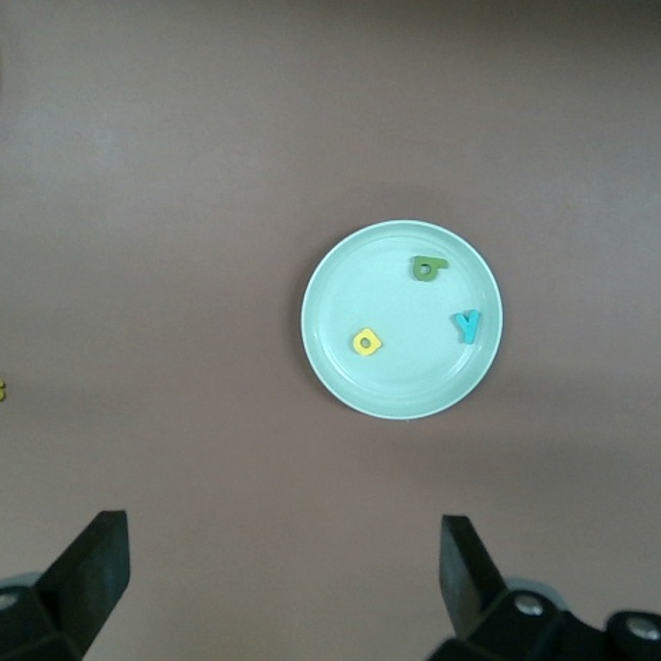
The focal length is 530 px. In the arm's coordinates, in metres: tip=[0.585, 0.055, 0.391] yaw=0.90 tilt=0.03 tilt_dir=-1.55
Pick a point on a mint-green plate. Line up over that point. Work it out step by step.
Mint-green plate: pixel (362, 288)
Going straight down, the gripper lands at: (317, 342)
Gap right in the picture ≈ 0.047 m
Gap up in the picture ≈ 0.054 m
Picture right, in the arm's axes = (cos(yaw), sin(yaw)) = (cos(0.90), sin(0.90)) = (0.622, 0.783)
Picture up, in the arm's axes = (-sin(yaw), cos(yaw)) = (-0.783, 0.622)
Move = gap right × picture right + gap up × picture up = 0.047 × (0.622, 0.783) + 0.054 × (-0.783, 0.622) = (-0.013, 0.070) m
Goal = tip + move = (0.585, 0.055) + (-0.013, 0.070) = (0.572, 0.125) m
Length of the move = √((-0.013)² + 0.070²) = 0.071 m
Lined up before moving (within 0.02 m)? 0.071 ≥ 0.02, so no
